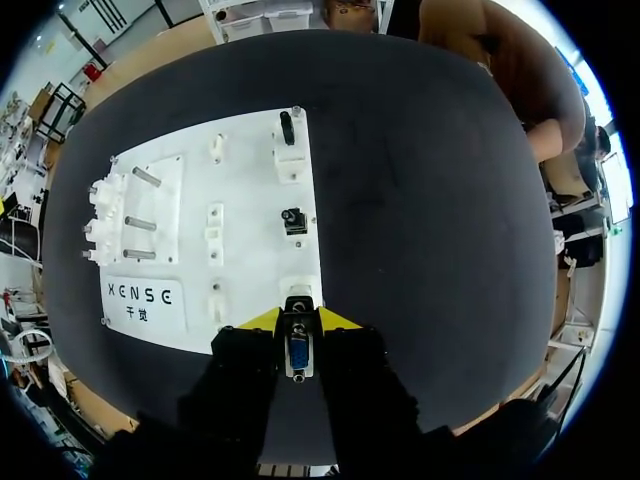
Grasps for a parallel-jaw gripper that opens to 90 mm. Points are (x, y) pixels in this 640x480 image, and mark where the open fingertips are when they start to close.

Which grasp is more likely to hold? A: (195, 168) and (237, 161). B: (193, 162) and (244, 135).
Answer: B

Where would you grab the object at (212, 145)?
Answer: [[203, 150], [232, 145]]

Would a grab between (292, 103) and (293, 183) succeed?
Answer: Yes

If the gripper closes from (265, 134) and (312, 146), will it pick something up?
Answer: Yes

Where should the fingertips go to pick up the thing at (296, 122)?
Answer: [[267, 145], [311, 133]]

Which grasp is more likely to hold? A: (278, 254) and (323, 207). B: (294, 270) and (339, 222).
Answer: A

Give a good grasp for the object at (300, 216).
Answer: [[273, 230], [319, 220]]

